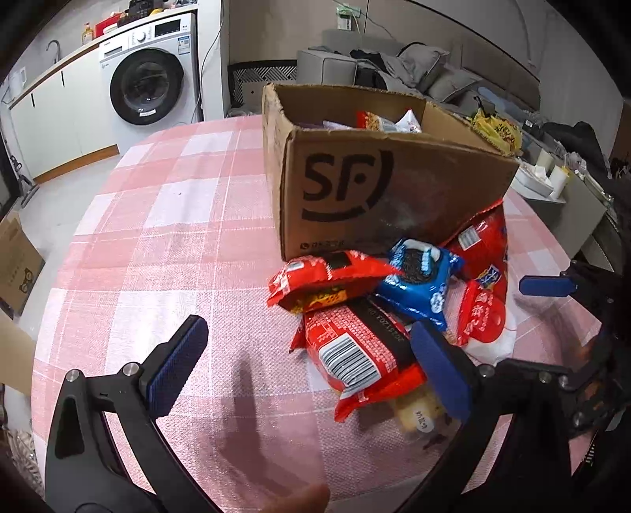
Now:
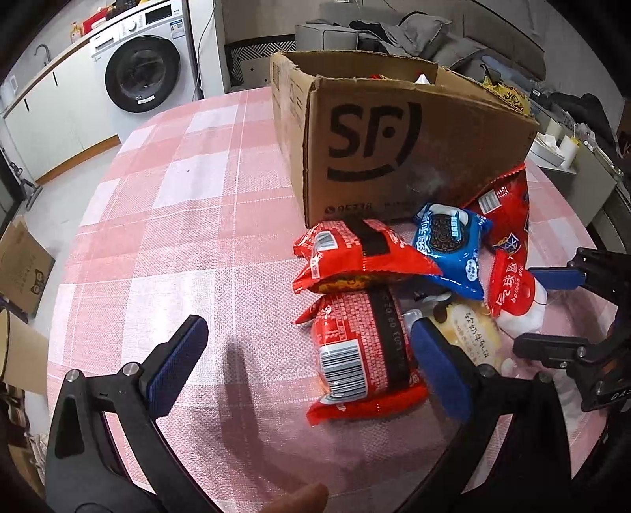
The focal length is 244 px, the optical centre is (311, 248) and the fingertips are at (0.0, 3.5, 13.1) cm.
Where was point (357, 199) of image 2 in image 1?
[330, 237]
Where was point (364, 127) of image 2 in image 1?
[336, 174]
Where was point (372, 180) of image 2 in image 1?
[344, 221]
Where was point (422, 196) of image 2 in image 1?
[398, 231]
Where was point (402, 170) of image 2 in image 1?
[373, 211]
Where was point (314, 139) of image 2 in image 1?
[290, 183]
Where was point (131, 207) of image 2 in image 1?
[124, 223]
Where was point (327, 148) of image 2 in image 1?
[301, 192]
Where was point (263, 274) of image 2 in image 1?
[240, 299]
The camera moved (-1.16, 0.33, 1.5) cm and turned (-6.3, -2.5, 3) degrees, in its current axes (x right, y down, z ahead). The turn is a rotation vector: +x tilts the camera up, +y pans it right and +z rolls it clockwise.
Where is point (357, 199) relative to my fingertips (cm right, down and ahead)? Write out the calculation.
In image 1: (330, 237)
Lens distortion: too large to triangulate
Estimated depth ~ 18.9 cm
Right of the camera = (x - centre x) * depth / focal length = (357 - 311) * 18.9 / 244 = 3.6 cm
Down from the camera = (y - centre y) * depth / focal length = (199 - 248) * 18.9 / 244 = -3.8 cm
From the fingertips = (right, down, depth) - fingertips = (3.6, -3.8, 18.9) - (0.0, 3.5, 13.1) = (3.6, -7.3, 5.8) cm
Between the fingers? no
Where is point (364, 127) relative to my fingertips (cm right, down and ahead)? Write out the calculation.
In image 1: (336, 174)
Lens distortion: too large to triangulate
Estimated depth ~ 13.9 cm
Right of the camera ~ 3.3 cm
Down from the camera ~ -7.7 cm
From the fingertips = (right, down, depth) - fingertips = (3.3, -7.7, 13.9) - (0.0, 3.5, 13.1) = (3.3, -11.2, 0.8) cm
Between the fingers? no
